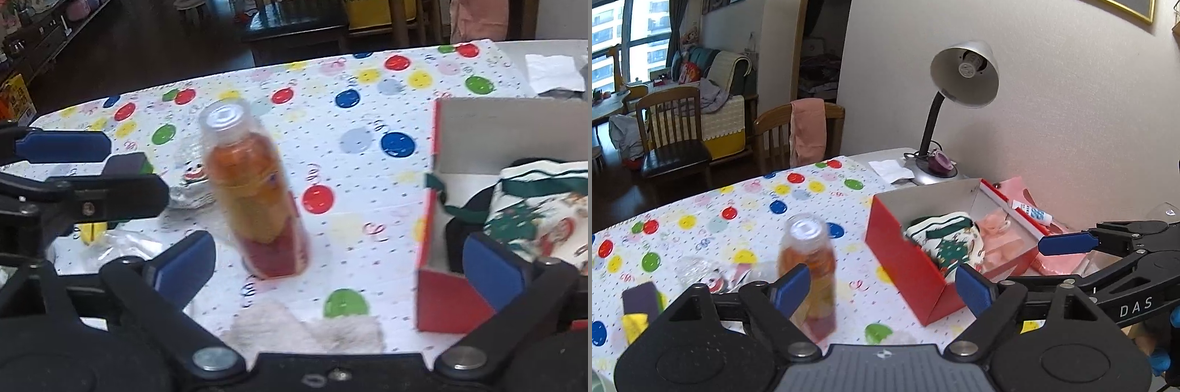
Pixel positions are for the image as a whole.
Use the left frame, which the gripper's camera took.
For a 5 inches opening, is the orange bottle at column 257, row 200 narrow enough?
yes
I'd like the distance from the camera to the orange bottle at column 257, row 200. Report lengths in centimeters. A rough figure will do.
34 centimeters
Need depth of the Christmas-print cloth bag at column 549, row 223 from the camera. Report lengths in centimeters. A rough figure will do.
31 centimeters
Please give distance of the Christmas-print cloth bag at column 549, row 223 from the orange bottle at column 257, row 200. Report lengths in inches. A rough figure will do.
9 inches
